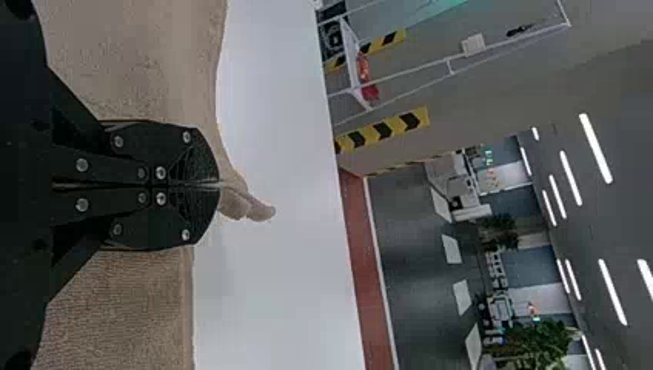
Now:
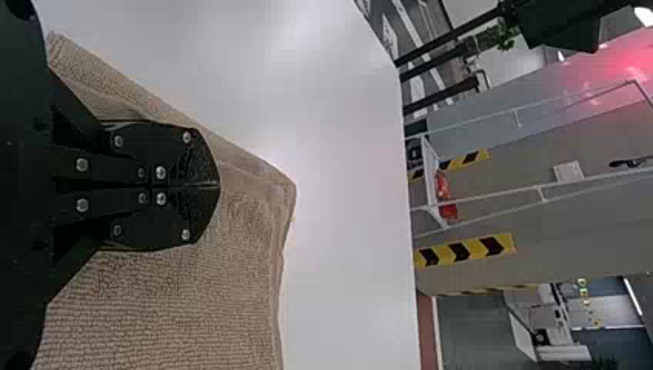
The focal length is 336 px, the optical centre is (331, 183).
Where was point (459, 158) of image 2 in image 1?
[378, 40]
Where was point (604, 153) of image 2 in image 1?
[503, 23]
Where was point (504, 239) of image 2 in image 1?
[420, 113]
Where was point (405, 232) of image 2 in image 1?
[319, 81]
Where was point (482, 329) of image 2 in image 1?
[408, 201]
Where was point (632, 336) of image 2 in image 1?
[524, 194]
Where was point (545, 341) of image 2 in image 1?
[459, 206]
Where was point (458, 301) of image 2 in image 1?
[386, 179]
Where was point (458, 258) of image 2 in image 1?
[382, 136]
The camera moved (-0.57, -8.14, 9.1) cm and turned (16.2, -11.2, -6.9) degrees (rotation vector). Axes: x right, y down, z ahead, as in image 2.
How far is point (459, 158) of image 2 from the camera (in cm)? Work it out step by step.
Same point in image 1: (378, 40)
Lens distortion: small
With the camera's turn undone = (378, 40) rotated by (-16.2, 11.2, 6.9) degrees = (453, 149)
Disparity in y = 149 - 158 = -9 px, too small to triangulate
Depth by eye ≈ 234.1 cm
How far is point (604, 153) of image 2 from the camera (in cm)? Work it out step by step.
Same point in image 1: (503, 23)
Lens distortion: small
With the camera's turn undone = (503, 23) rotated by (-16.2, 11.2, 6.9) degrees = (590, 141)
Disparity in x = 590 - 604 = -14 px
Pixels from centre = 590 - 331 = 259 px
Depth = (focal length · move right - pixels from centre · move ahead) / disparity = (336 · (-0.57) - 259 · 9.1) / (-14) = (-191.52 - 2356.9) / (-14) = -2548.42 / (-14) = 182.0 cm
